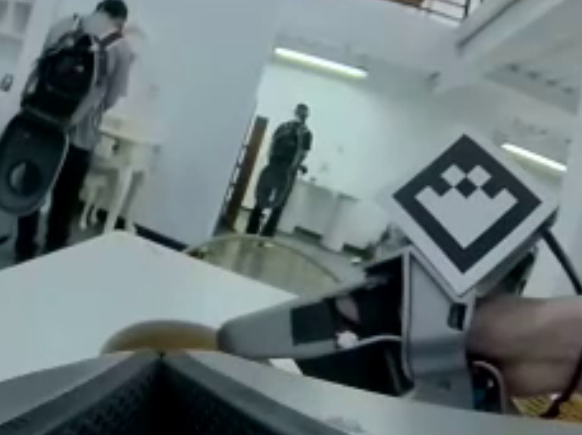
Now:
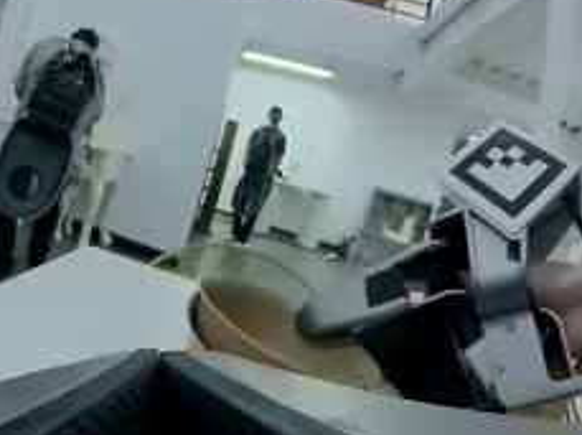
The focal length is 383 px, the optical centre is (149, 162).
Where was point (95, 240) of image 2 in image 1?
[120, 229]
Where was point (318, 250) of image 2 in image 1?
[343, 253]
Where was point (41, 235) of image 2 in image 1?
[60, 224]
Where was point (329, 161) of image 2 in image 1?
[358, 163]
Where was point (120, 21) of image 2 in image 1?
[152, 12]
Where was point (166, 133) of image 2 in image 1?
[195, 126]
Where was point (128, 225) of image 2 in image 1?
[152, 216]
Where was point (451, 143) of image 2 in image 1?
hidden
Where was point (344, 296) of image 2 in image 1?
moved
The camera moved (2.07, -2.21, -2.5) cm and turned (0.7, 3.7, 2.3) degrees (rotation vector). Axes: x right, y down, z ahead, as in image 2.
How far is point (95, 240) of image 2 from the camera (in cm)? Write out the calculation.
In image 1: (120, 229)
Lens distortion: small
Corrected for the turn = (120, 229) rotated by (-0.7, -3.7, -2.3) degrees = (98, 236)
Shift in y = 236 − 240 = -4 px, too small to triangulate
Depth by eye ≈ 289.5 cm
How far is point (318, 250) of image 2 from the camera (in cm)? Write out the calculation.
In image 1: (343, 253)
Lens distortion: too large to triangulate
Depth by eye ≈ 464.0 cm
